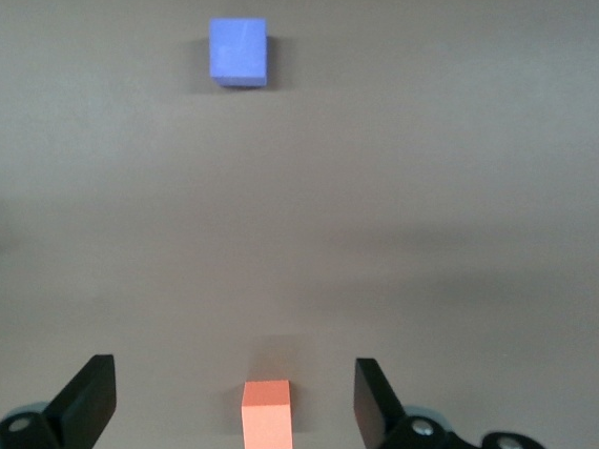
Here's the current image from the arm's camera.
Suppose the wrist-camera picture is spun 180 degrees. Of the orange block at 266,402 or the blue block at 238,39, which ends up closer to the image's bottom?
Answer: the blue block
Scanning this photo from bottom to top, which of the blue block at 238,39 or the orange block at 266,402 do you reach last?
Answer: the blue block
